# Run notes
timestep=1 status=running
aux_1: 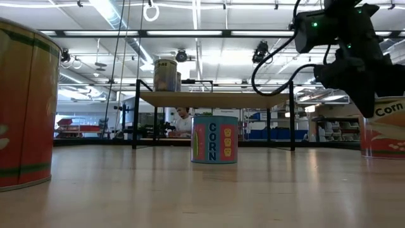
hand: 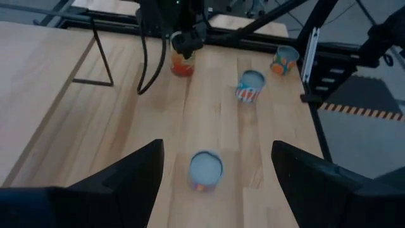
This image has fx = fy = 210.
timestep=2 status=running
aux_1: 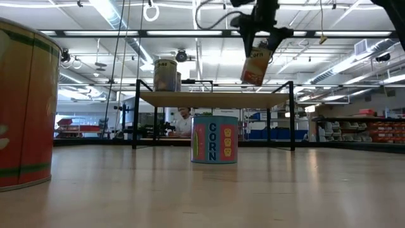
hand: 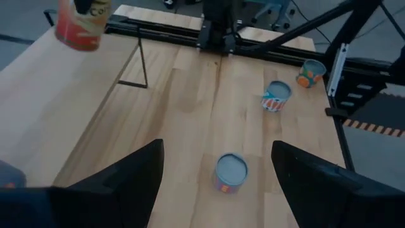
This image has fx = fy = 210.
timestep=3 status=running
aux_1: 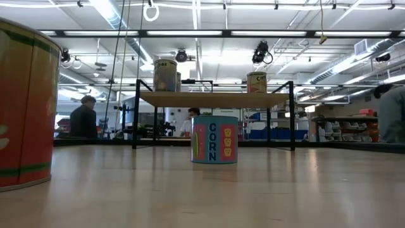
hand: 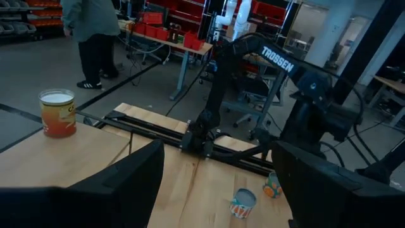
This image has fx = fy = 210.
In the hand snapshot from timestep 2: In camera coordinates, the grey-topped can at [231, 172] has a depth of 39.4 cm.
